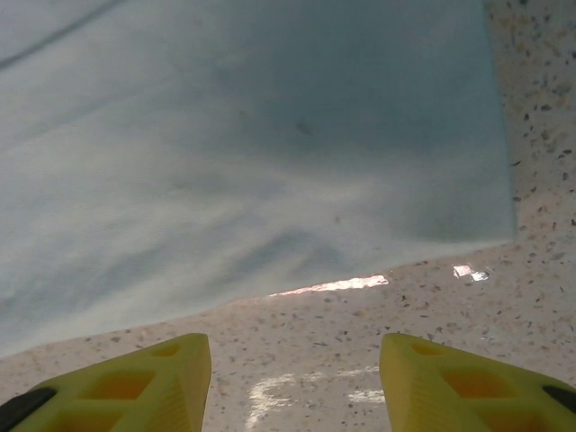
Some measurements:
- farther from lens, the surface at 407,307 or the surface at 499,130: the surface at 407,307
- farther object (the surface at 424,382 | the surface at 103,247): the surface at 103,247
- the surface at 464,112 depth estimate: 10.7 cm
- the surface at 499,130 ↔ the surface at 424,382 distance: 8.2 cm
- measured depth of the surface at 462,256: 12.5 cm
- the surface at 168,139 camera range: 12.3 cm
